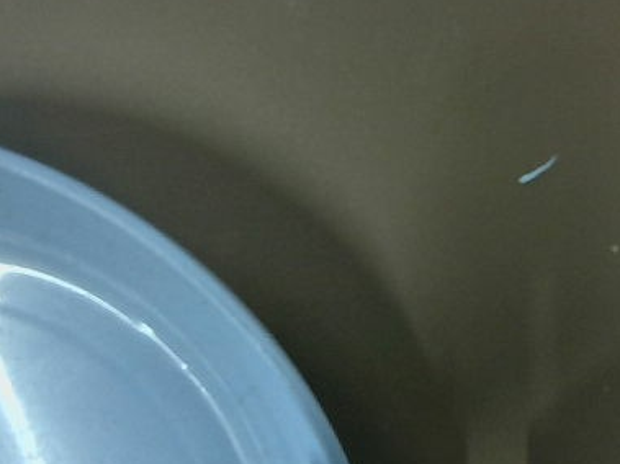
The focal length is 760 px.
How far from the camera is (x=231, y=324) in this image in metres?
0.17

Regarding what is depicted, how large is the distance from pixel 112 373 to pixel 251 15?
0.289 ft

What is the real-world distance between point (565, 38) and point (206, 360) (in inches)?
4.08

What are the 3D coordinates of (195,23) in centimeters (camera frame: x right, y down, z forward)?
(-2.3, -4.1, 15.3)

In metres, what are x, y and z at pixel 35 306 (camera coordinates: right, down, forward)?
(-0.064, 0.017, 0.180)

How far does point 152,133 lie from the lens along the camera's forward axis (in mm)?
159

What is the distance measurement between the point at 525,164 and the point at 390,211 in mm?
28

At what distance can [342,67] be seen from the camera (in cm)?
15.1

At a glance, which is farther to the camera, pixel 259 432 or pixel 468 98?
pixel 259 432

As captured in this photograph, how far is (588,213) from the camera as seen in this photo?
0.487 ft

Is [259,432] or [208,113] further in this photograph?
[259,432]

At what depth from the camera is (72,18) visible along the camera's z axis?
0.16 meters

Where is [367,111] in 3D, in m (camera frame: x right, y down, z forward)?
(0.011, -0.024, 0.151)

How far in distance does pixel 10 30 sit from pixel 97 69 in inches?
0.77

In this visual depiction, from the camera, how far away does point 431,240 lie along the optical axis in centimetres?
15.4

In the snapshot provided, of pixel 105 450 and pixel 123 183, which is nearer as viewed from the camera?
pixel 123 183

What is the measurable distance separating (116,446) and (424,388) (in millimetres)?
77

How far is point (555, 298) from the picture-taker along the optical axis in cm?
15.2

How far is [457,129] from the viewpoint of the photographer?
0.15 meters

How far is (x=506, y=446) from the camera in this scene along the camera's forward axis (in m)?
0.16
